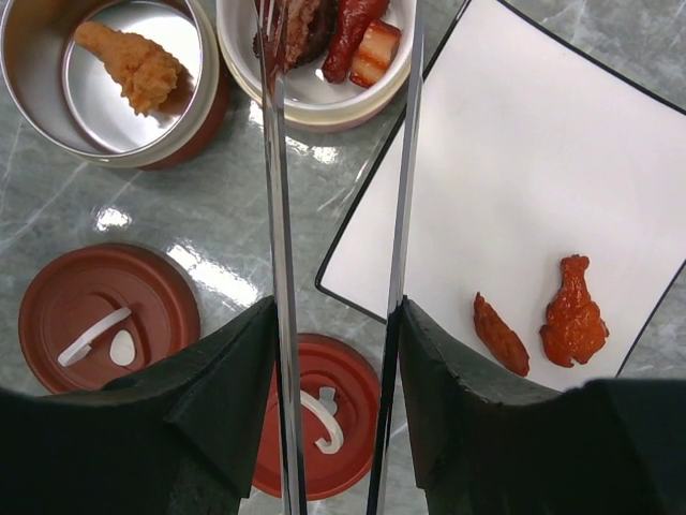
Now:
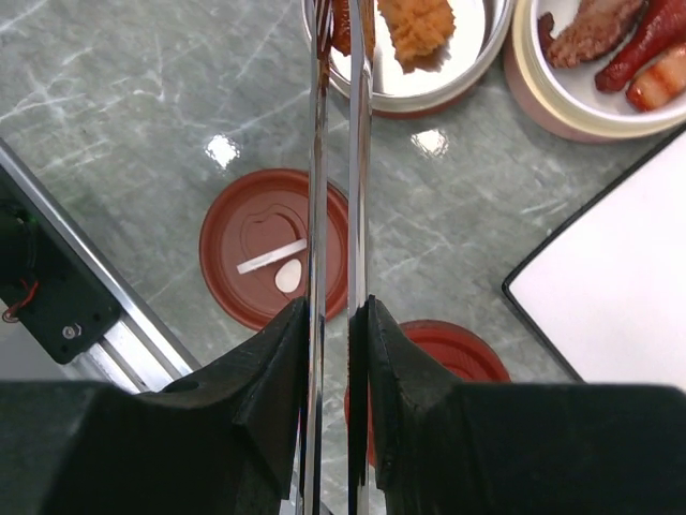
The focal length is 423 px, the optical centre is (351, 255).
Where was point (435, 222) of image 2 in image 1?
[245, 247]
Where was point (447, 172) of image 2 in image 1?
[238, 197]
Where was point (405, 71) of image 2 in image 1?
[161, 120]
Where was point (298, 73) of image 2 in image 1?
[63, 153]
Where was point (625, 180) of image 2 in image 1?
[387, 152]
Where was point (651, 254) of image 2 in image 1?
[436, 208]
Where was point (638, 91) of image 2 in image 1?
[356, 75]
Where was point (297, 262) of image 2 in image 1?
[125, 332]
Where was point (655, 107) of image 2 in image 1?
[376, 84]
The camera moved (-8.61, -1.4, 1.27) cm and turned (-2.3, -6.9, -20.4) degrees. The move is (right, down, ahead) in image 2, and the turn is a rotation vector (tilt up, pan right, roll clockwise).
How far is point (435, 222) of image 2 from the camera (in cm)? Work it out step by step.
In image 1: (245, 247)
Lens distortion: small
Corrected for the turn = (245, 247) rotated by (2.3, 6.9, 20.4) degrees = (309, 204)
Disparity in x = 309 − 435 = -126 px
Pixels from centre = 309 − 351 = -42 px
Depth = (focal length × move right − pixels from centre × move ahead) / disparity = (423 × (-8.61) − (-42) × 1.27) / (-126) = (-3642.03 − (-53.34)) / (-126) = -3588.69 / (-126) = 28.5 cm
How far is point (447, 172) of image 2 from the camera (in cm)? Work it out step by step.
In image 1: (238, 197)
Lens distortion: small
Corrected for the turn = (238, 197) rotated by (2.3, 6.9, 20.4) degrees = (319, 155)
Disparity in x = 319 − 447 = -128 px
Pixels from centre = 319 − 351 = -32 px
Depth = (focal length × move right − pixels from centre × move ahead) / disparity = (423 × (-8.61) − (-32) × 1.27) / (-128) = (-3642.03 − (-40.64)) / (-128) = -3601.39 / (-128) = 28.1 cm
